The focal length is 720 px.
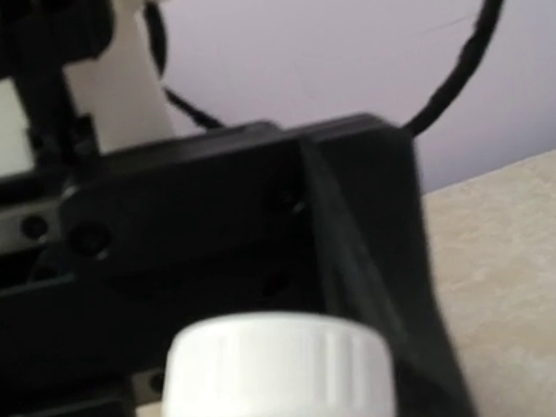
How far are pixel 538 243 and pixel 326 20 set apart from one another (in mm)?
332

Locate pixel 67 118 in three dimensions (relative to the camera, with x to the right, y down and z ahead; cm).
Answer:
(-4.4, -1.9, 14.7)

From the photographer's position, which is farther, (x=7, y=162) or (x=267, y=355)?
(x=7, y=162)

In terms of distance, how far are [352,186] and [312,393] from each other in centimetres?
5.5

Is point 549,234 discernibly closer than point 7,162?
No

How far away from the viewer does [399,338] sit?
10.3 cm

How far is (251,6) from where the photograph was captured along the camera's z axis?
76.0 cm

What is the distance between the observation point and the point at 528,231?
0.690 m

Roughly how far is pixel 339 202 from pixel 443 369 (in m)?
0.039

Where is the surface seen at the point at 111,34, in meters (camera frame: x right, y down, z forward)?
(-0.030, -0.031, 0.126)

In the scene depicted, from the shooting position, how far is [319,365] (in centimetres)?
8.3

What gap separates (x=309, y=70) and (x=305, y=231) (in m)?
0.669

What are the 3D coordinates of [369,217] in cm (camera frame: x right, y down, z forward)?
(1.6, 0.2, 12.3)

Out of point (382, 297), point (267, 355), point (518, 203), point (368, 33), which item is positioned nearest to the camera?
point (267, 355)

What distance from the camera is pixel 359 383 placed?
0.278 ft

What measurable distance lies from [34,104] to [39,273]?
41 mm

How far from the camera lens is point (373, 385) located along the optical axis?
0.086m

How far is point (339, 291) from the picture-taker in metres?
0.133

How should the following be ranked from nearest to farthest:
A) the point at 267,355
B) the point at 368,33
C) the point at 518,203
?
the point at 267,355
the point at 518,203
the point at 368,33

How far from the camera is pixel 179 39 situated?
75.4 centimetres

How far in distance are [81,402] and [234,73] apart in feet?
2.155

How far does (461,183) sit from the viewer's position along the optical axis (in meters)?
0.834
